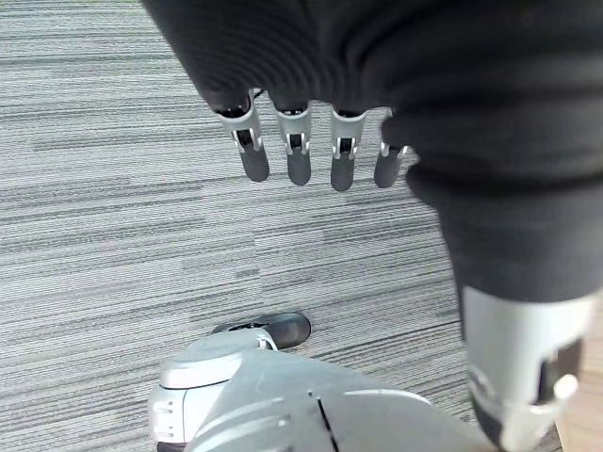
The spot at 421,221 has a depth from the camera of 65 centimetres.
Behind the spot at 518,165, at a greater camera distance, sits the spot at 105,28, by 54 centimetres.
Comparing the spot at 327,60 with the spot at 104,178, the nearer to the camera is the spot at 327,60.
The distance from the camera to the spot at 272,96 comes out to 8 centimetres.
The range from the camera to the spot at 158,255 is 55 centimetres.
